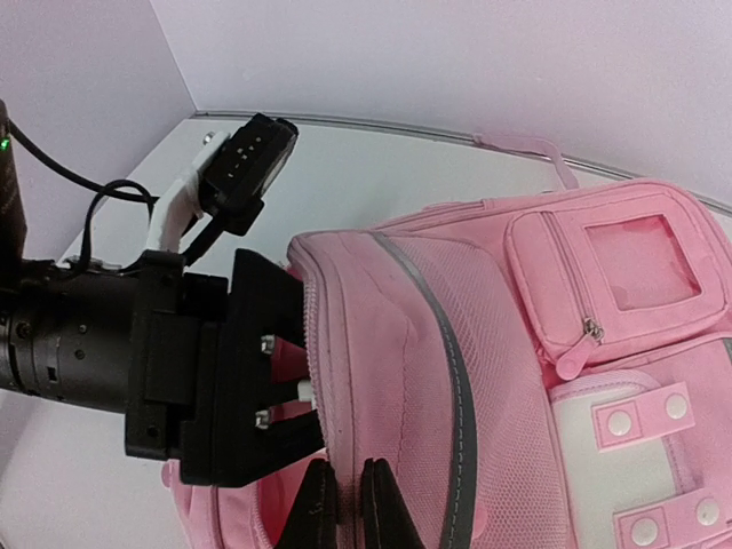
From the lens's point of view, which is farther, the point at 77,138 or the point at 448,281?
the point at 77,138

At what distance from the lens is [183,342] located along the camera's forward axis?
117 millimetres

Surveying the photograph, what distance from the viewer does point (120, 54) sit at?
506 mm

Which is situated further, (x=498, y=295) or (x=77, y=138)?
(x=77, y=138)

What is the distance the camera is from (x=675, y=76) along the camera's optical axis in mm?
310

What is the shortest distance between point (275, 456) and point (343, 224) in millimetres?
341

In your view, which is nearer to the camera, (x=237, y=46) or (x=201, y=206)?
(x=201, y=206)

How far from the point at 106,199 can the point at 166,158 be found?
0.400 ft

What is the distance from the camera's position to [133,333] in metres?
0.11

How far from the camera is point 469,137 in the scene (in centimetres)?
50.5

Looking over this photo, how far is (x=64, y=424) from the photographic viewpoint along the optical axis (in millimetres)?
330

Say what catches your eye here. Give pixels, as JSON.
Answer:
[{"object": "silver-grey strip", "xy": [458, 376]}, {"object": "clear window", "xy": [641, 270]}]

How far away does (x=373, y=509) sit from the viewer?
2.88 inches

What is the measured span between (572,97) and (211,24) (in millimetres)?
550

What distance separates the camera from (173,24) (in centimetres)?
54.4

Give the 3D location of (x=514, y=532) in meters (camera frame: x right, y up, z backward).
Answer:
(0.074, -0.121, -0.149)

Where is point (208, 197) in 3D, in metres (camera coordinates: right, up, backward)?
(-0.062, 0.033, -0.154)

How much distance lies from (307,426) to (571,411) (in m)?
0.17
